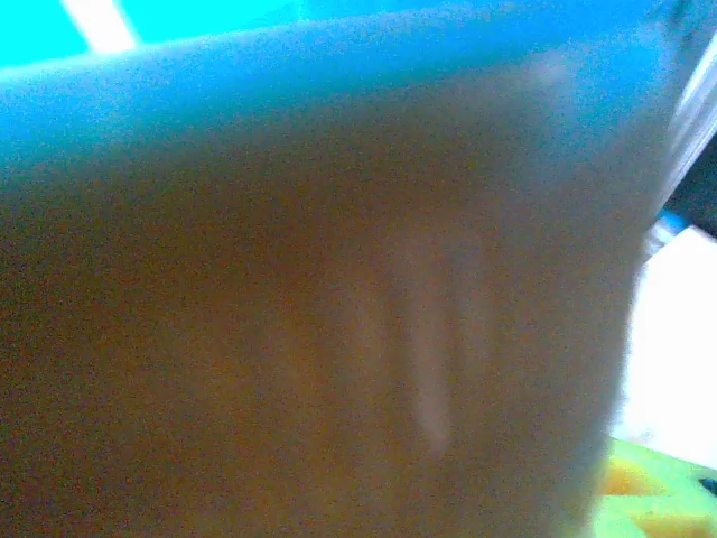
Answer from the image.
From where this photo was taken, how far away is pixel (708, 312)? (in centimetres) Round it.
I'd estimate 48 centimetres.

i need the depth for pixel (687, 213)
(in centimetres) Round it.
Close to 56 centimetres.

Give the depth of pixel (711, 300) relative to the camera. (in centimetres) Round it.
Around 49 centimetres.

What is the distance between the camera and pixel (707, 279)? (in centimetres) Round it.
Somewhere near 51 centimetres.

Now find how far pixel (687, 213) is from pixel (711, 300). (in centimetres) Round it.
About 13 centimetres.

